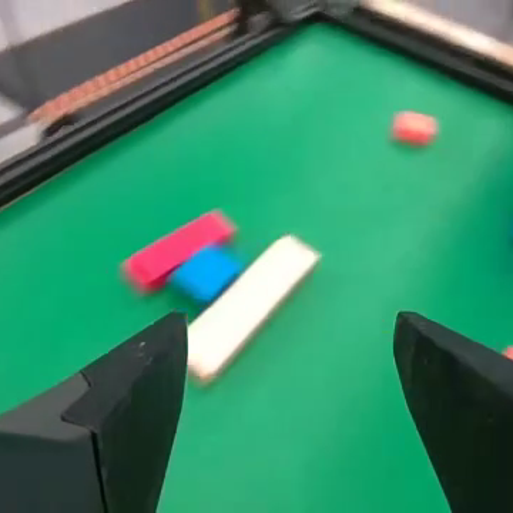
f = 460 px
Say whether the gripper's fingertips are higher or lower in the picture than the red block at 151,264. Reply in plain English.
The gripper's fingertips are lower in the picture.

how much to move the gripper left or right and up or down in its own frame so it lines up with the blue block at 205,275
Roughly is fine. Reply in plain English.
Move 38 mm to the left and 53 mm down.

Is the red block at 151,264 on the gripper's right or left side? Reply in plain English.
left

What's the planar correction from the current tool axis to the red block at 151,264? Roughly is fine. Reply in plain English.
The sideways and vertical offset from the gripper's axis to the red block at 151,264 is 74 mm to the left and 49 mm down.

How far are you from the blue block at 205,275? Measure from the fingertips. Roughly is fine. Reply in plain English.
About 187 mm.

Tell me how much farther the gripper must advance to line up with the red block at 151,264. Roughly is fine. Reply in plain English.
About 185 mm.

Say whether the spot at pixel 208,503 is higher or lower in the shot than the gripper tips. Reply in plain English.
In the shot, the spot at pixel 208,503 appears lower than the gripper tips.

